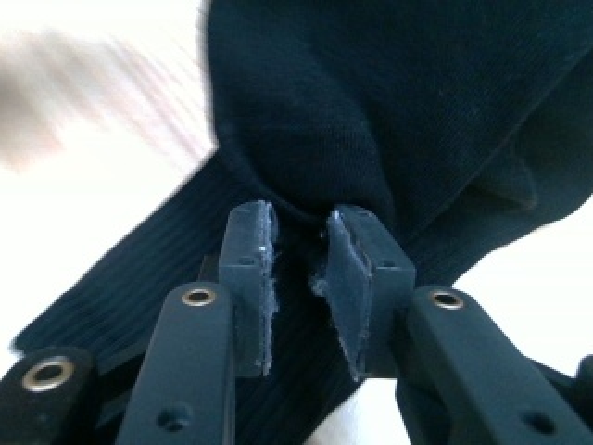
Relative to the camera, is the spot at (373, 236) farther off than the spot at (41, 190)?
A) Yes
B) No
B) No

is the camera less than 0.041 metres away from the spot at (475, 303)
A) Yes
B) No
B) No

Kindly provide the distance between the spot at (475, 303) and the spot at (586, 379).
0.017 metres

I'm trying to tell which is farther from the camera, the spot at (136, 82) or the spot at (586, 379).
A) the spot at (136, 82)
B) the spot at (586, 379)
A) the spot at (136, 82)

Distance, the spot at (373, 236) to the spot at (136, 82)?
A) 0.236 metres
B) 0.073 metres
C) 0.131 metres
C) 0.131 metres

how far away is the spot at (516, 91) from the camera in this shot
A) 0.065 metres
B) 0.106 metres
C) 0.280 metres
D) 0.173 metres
B) 0.106 metres

